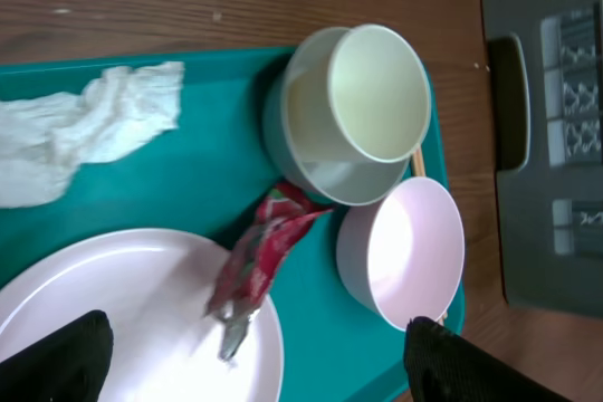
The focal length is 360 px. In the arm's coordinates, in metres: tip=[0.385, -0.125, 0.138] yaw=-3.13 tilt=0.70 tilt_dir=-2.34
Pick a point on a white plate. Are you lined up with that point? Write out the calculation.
White plate: at (136, 274)
Going straight down, the gripper lands at: (141, 263)
Gap right in the image ≈ -0.002 m
Gap up in the image ≈ -0.007 m
Image right, in the arm's axes = (cos(yaw), sin(yaw)) = (cos(-3.13), sin(-3.13)) = (-1.000, -0.012)
Image up, in the arm's axes = (-sin(yaw), cos(yaw)) = (0.012, -1.000)
Move = gap right × image right + gap up × image up = -0.002 × (-1.000, -0.012) + (-0.007) × (0.012, -1.000) = (0.002, 0.007) m
Goal = tip + move = (0.385, -0.125) + (0.002, 0.007) = (0.387, -0.118) m
Length of the move = √(0.002² + 0.007²) = 0.007 m
Lined up (within 0.02 m)? 0.007 < 0.02, so yes
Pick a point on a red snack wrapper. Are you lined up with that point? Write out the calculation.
Red snack wrapper: at (287, 213)
Going straight down, the gripper lands at: (141, 263)
Gap right in the image ≈ 0.088 m
Gap up in the image ≈ 0.029 m
Image right, in the arm's axes = (cos(yaw), sin(yaw)) = (cos(-3.13), sin(-3.13)) = (-1.000, -0.012)
Image up, in the arm's axes = (-sin(yaw), cos(yaw)) = (0.012, -1.000)
Move = gap right × image right + gap up × image up = 0.088 × (-1.000, -0.012) + 0.029 × (0.012, -1.000) = (-0.088, -0.030) m
Goal = tip + move = (0.385, -0.125) + (-0.088, -0.030) = (0.297, -0.155) m
Length of the move = √((-0.088)² + (-0.030)²) = 0.093 m
Lined up (within 0.02 m)? 0.093 ≥ 0.02, so no
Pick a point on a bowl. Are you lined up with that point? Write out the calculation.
Bowl: at (401, 236)
Going straight down, the gripper lands at: (141, 263)
Gap right in the image ≈ 0.232 m
Gap up in the image ≈ 0.008 m
Image right, in the arm's axes = (cos(yaw), sin(yaw)) = (cos(-3.13), sin(-3.13)) = (-1.000, -0.012)
Image up, in the arm's axes = (-sin(yaw), cos(yaw)) = (0.012, -1.000)
Move = gap right × image right + gap up × image up = 0.232 × (-1.000, -0.012) + 0.008 × (0.012, -1.000) = (-0.232, -0.011) m
Goal = tip + move = (0.385, -0.125) + (-0.232, -0.011) = (0.153, -0.136) m
Length of the move = √((-0.232)² + (-0.011)²) = 0.232 m
Lined up (within 0.02 m)? 0.232 ≥ 0.02, so no
